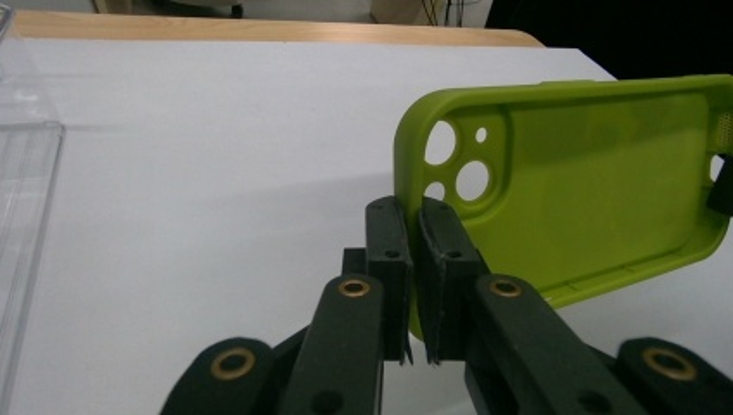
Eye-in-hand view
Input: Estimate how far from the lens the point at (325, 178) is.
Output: Approximately 0.259 meters.
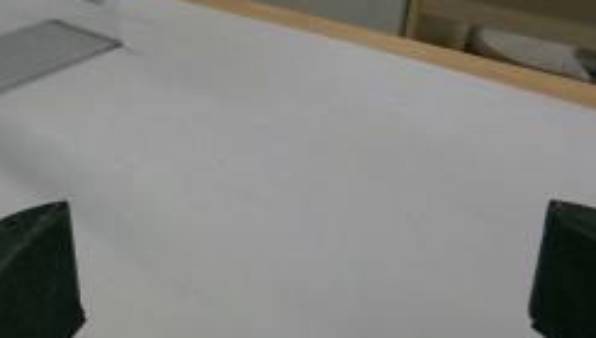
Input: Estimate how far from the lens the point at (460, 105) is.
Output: Approximately 0.363 meters.
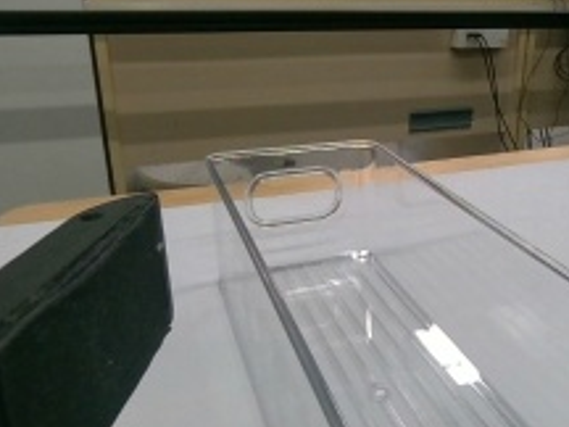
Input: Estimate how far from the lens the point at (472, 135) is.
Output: Approximately 1.683 meters.
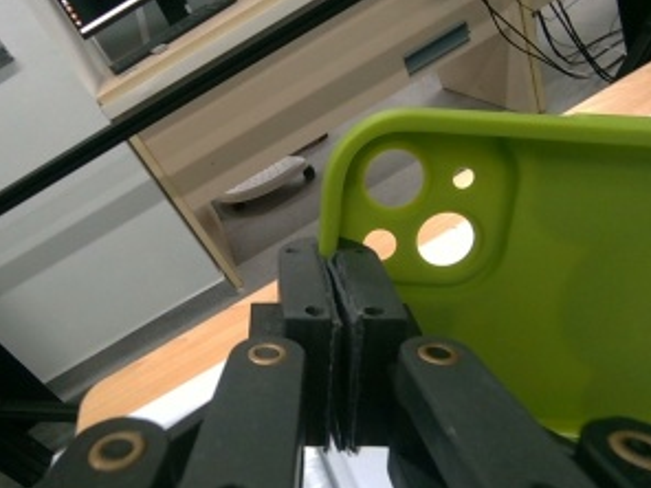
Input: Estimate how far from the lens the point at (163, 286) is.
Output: Approximately 1.491 meters.
